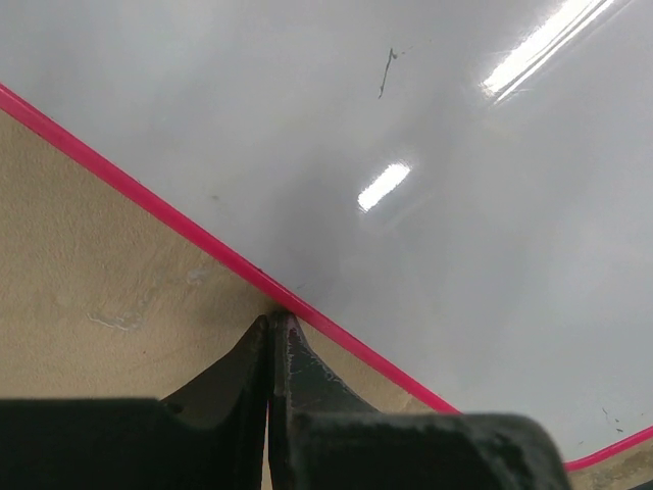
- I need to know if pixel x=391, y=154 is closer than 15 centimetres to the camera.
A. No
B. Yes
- B
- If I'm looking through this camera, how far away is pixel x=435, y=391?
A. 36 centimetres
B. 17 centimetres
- B
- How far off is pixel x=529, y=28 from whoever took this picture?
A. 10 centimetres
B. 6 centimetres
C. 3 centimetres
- A
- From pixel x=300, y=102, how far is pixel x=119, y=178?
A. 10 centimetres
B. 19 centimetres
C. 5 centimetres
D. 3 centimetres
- C
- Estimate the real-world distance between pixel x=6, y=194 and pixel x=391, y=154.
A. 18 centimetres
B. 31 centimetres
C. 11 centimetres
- C
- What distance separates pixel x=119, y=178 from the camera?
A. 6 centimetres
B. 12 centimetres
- B
